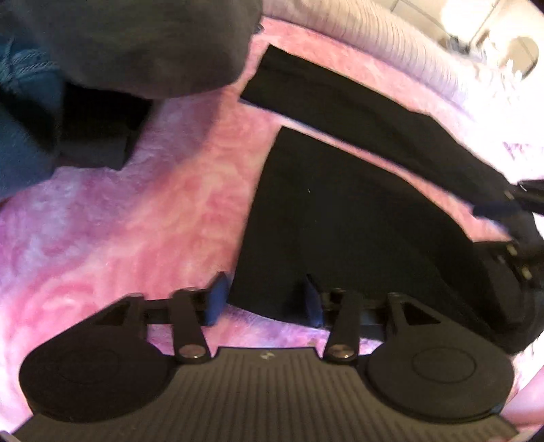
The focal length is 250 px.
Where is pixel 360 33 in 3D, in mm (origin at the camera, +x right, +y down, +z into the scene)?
(213, -436, 447)

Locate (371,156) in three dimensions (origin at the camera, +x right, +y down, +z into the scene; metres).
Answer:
(0.112, -0.070, 0.257)

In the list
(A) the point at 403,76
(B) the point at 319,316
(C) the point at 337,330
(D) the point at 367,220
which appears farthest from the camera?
(A) the point at 403,76

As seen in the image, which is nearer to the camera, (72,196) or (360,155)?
(72,196)

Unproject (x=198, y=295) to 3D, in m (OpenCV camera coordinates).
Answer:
(-0.031, 0.032, 0.104)

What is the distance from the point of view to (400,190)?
23.7cm

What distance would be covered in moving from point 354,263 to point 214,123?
0.559ft

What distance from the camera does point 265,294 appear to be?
0.504 ft

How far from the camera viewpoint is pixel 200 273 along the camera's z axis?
15.6 cm

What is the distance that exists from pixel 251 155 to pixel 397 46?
1.826 ft

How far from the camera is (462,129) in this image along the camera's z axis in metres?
0.427

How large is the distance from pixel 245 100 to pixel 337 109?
0.112 meters

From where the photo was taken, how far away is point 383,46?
45.8 centimetres

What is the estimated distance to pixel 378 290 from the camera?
6.98 inches

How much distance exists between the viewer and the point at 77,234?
14.1cm

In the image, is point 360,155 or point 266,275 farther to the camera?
point 360,155

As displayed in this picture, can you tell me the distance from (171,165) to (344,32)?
0.523m

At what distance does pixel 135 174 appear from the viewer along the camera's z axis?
0.175m

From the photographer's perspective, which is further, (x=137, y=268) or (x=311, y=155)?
(x=311, y=155)

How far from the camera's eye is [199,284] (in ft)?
0.501

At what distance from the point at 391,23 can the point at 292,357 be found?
2.250ft

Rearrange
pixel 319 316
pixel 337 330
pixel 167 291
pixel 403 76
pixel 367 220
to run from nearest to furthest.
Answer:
1. pixel 337 330
2. pixel 319 316
3. pixel 167 291
4. pixel 367 220
5. pixel 403 76

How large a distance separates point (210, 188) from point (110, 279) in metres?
0.098
